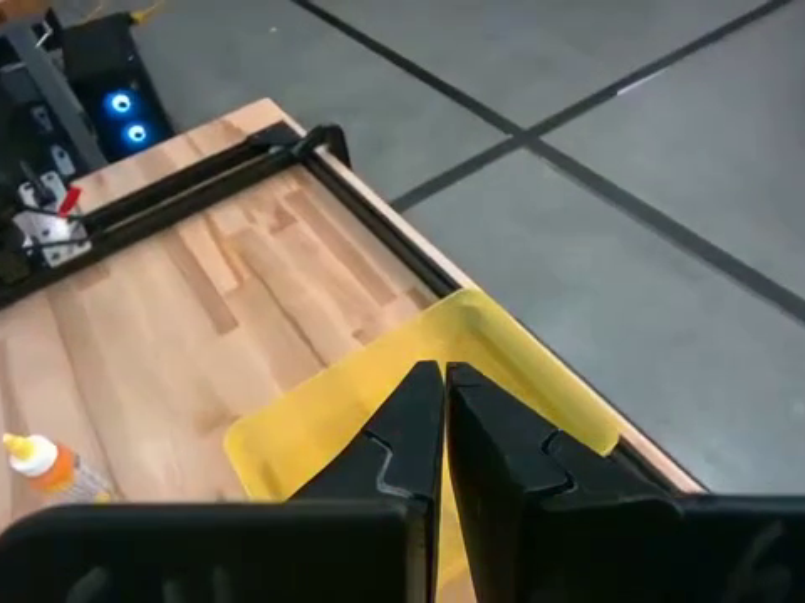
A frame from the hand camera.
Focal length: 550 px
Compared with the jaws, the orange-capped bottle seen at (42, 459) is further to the left in the image.
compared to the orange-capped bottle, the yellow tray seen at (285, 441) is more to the right in this shot.
